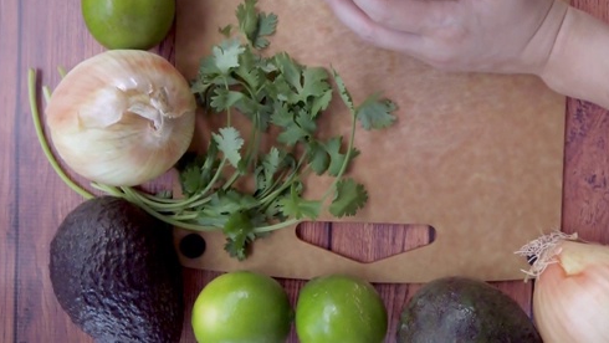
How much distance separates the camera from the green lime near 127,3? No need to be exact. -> 24 in
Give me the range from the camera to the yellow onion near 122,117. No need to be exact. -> 23 in
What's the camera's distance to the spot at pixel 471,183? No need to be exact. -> 25 in
